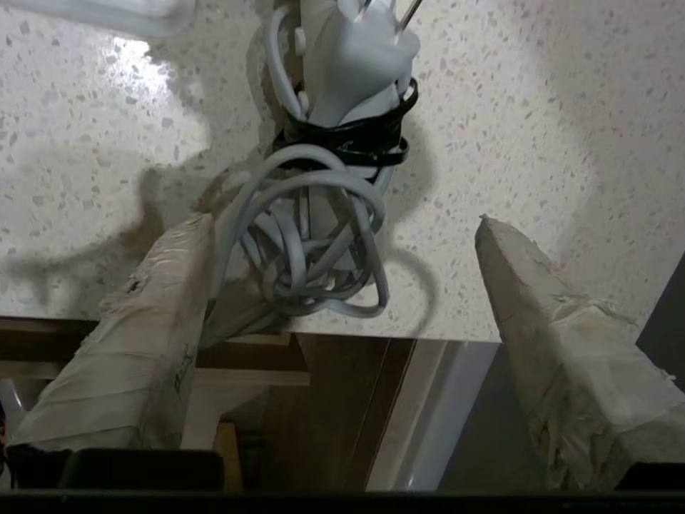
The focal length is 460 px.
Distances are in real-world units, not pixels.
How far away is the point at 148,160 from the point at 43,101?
0.047 metres

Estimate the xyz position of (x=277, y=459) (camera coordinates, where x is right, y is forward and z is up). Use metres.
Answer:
(-0.180, 1.258, -0.558)

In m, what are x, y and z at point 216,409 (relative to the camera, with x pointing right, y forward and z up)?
(-0.383, 1.370, -0.461)

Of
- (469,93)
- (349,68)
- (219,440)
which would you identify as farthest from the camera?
(219,440)

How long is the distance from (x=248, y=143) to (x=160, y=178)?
0.045 meters

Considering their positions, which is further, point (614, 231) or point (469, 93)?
point (614, 231)

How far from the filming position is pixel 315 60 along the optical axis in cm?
16.7

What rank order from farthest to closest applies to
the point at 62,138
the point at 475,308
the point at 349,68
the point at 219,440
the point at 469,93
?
the point at 219,440 → the point at 475,308 → the point at 469,93 → the point at 62,138 → the point at 349,68

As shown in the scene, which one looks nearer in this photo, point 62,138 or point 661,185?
point 62,138

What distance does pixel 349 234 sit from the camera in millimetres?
188

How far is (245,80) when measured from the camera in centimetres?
20.6

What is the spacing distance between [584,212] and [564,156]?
43 mm

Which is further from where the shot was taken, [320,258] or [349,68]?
[320,258]

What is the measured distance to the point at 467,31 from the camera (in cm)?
22.7

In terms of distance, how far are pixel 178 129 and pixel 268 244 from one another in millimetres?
66

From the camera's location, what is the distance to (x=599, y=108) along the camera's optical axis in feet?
0.877

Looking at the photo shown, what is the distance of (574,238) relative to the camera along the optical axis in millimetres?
301

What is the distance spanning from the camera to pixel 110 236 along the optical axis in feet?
0.698

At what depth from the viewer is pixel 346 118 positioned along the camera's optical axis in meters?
0.176

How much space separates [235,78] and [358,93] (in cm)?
7.1

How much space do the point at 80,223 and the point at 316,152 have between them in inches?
4.69

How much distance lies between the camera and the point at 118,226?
21.2 centimetres

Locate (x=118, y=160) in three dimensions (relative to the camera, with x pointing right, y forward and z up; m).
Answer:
(-0.101, 0.201, 0.044)
